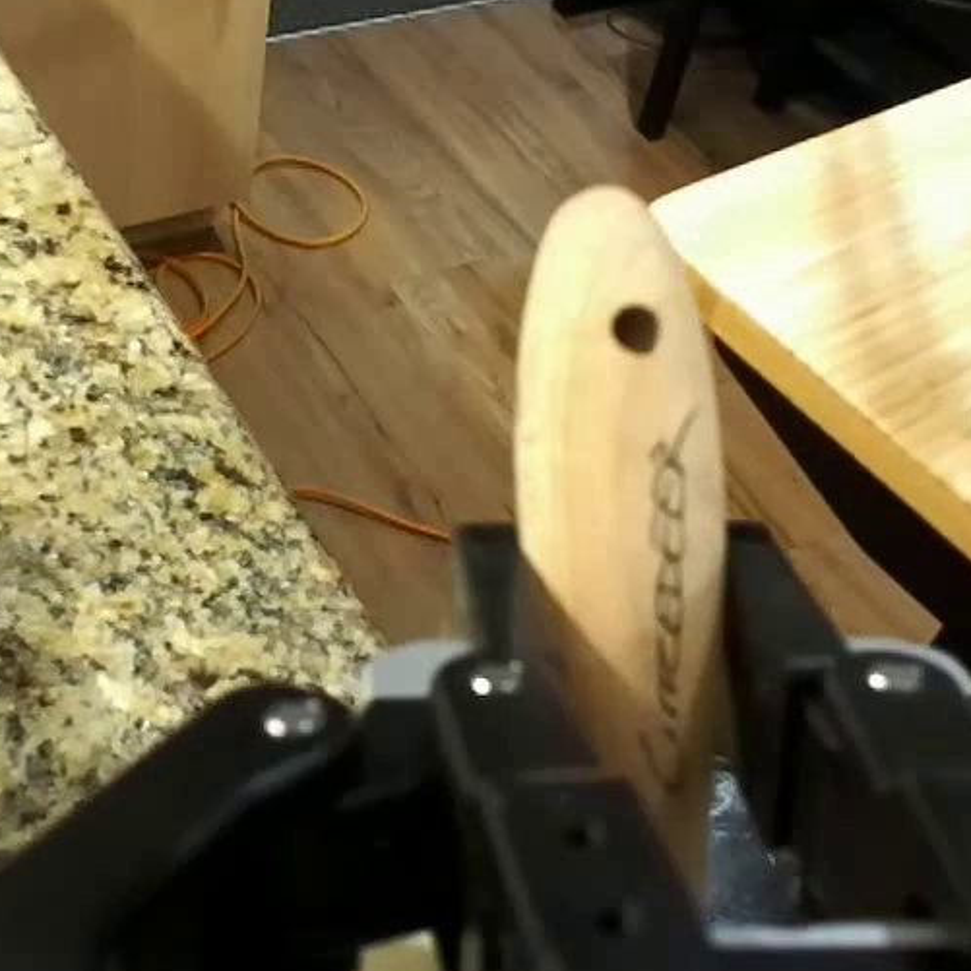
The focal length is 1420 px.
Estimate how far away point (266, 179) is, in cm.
195.7
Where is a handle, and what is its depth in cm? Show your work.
Location: (621, 504)
Edge pixels: (519, 544), (726, 536)
Size in the image = √((726 − 519)² + (544 − 536)²) = 207 px
Real size ≈ 2.2 cm
Distance = focal length × real size ÷ size in the image = 1420 × 2.2 ÷ 207 = 15.1 cm
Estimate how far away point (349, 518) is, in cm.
157.0
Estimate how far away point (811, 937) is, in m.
0.097
